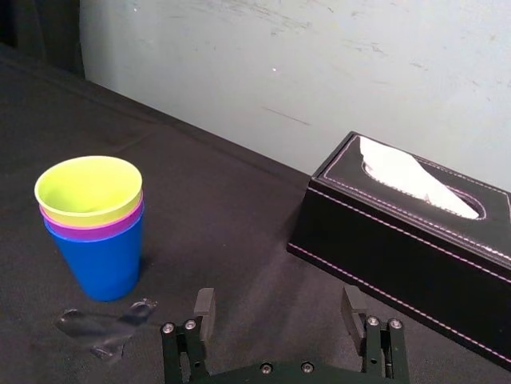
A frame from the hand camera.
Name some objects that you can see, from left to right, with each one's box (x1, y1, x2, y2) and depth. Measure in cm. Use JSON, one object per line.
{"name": "yellow plastic cup", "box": [34, 156, 142, 227], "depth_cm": 23.0}
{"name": "pink plastic cup", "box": [39, 194, 144, 240], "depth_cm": 20.1}
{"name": "blue plastic cup", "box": [45, 214, 143, 301], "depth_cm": 22.3}
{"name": "black leather tissue box", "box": [287, 133, 511, 370], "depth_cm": 24.9}
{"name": "white tissue", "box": [360, 137, 478, 219], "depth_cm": 28.6}

